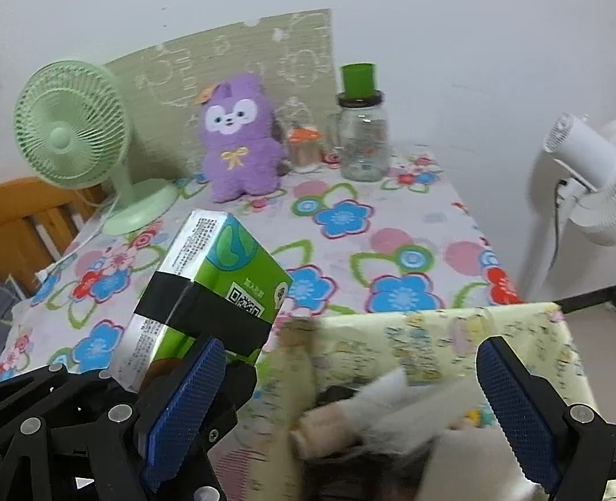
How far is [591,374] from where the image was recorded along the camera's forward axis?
0.84m

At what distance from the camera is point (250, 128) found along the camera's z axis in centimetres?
54.3

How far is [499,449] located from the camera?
0.505 feet

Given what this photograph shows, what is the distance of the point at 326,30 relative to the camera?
0.53 metres

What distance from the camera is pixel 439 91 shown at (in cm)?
58.9

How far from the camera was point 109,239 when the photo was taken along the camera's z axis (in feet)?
1.84

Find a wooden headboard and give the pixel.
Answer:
(4, 218)

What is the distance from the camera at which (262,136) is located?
1.816 ft

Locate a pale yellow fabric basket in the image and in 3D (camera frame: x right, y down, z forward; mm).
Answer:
(443, 328), at (88, 52, 215)

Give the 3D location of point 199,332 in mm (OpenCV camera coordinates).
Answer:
(-37, 27, 113)

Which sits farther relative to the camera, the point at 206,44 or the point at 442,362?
the point at 206,44

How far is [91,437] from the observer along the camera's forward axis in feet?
0.21

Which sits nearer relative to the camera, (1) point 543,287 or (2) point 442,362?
(2) point 442,362

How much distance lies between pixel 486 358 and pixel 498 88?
0.67 metres

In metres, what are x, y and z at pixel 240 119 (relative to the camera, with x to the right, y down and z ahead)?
(-0.115, -0.213, 0.541)

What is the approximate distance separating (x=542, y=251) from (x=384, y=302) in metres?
0.75

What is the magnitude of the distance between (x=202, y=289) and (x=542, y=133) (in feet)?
2.61

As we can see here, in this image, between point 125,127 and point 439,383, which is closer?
point 439,383

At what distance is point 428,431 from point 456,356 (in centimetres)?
7.3
